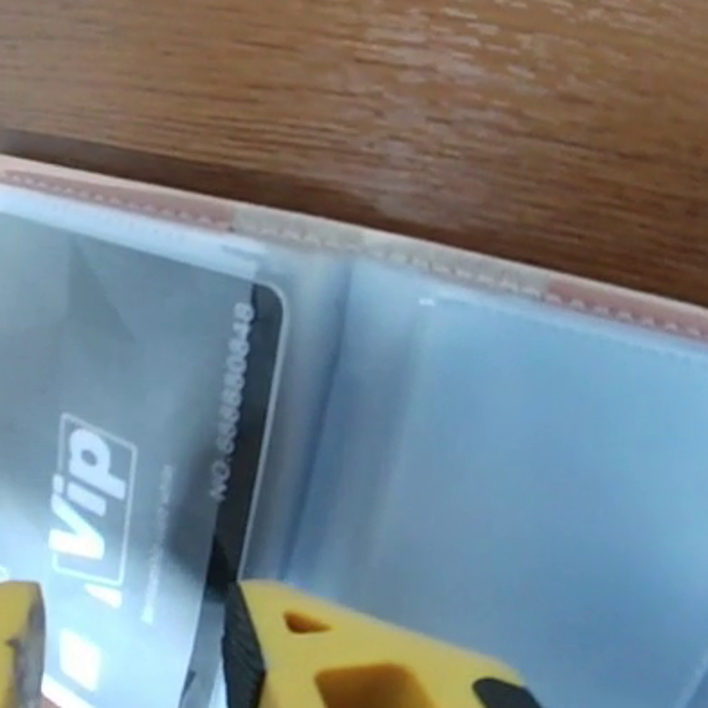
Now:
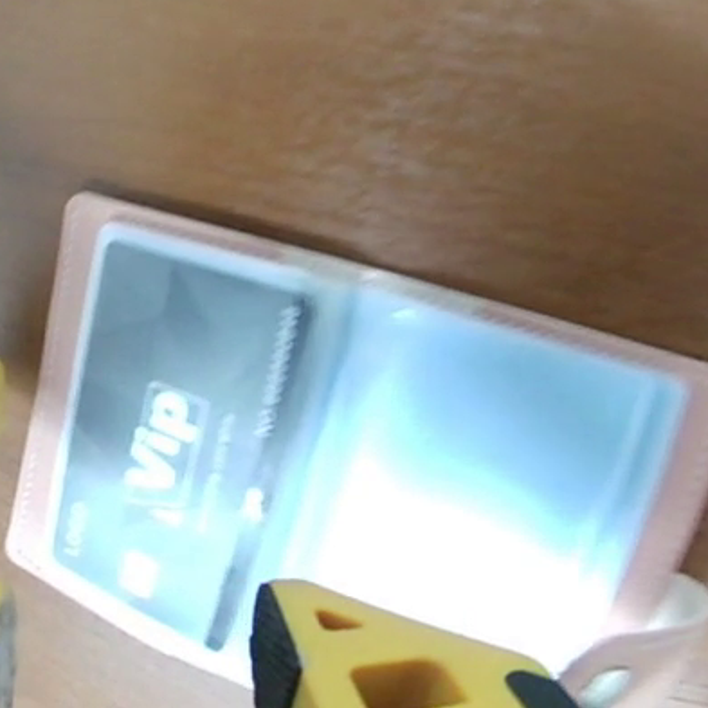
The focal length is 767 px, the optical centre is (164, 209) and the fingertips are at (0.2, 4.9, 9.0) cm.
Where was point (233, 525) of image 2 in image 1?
[187, 615]
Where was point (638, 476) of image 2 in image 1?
out of view
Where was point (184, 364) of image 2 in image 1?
[102, 391]
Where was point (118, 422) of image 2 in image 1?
[31, 464]
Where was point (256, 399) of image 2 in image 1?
[205, 443]
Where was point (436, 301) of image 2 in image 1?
[472, 280]
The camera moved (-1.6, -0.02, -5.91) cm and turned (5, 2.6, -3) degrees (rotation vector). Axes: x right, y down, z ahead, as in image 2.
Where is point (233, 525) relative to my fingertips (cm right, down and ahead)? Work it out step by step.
In image 1: (187, 615)
Lens distortion: small
Corrected for the turn = (187, 615) rotated by (-5, -2.6, 3) degrees = (128, 705)
Shift in y = 705 - 525 = 180 px
Pixels from centre = 705 - 209 = 496 px
Depth = (focal length * move down - pixels from centre * move ahead) / shift = (767 * (-0.02) - 496 * (-5.91)) / 180 = (-15.34 - (-2931.36)) / 180 = 2916.02 / 180 = 16.2 cm
Right of the camera ~ 1.6 cm
Down from the camera ~ 7.1 cm
From the fingertips = (right, down, depth) - fingertips = (1.6, 7.1, 16.2) - (0.2, 4.9, 9.0) = (1.4, 2.2, 7.2) cm
Would closing now pinch that exact spot? no
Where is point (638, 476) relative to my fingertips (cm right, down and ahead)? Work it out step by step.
In image 1: out of view, so can't triangulate
Estimated depth ~ 11.7 cm
Right of the camera ~ 9.1 cm
Down from the camera ~ 5.1 cm
From the fingertips = (right, down, depth) - fingertips = (9.1, 5.1, 11.7) - (0.2, 4.9, 9.0) = (8.9, 0.2, 2.7) cm
Would closing now pinch that exact spot? no
